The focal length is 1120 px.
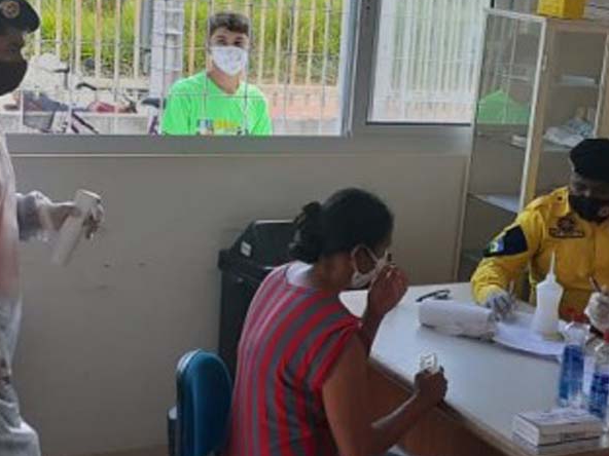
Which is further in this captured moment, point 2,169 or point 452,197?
point 452,197

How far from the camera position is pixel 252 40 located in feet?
12.1

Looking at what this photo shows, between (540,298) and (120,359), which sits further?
(120,359)

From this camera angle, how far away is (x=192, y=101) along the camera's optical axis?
363cm

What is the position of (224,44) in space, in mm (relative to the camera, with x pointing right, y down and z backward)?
(-257, -593, -3623)

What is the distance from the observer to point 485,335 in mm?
2798

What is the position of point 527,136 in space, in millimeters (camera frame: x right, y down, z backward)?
(780, -323, -3880)

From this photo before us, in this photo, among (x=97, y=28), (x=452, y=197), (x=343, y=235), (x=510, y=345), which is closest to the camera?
(x=343, y=235)

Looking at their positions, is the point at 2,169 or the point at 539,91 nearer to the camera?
the point at 2,169

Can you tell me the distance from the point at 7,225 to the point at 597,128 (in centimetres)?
216

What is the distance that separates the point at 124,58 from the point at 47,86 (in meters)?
0.26

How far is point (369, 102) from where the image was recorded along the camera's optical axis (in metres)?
3.93

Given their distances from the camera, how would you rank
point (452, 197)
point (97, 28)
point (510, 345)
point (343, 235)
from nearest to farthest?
1. point (343, 235)
2. point (510, 345)
3. point (97, 28)
4. point (452, 197)

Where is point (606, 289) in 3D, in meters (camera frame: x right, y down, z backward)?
(0.89, 0.18, -3.25)

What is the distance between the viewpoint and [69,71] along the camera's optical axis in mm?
3426

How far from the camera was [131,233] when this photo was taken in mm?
3532

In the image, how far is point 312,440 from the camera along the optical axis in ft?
7.49

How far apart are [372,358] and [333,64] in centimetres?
153

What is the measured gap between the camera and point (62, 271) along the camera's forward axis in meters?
3.45

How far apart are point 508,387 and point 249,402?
0.60 meters

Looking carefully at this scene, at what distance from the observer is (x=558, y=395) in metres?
2.43

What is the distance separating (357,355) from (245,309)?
1.41 m

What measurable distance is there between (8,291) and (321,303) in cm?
77
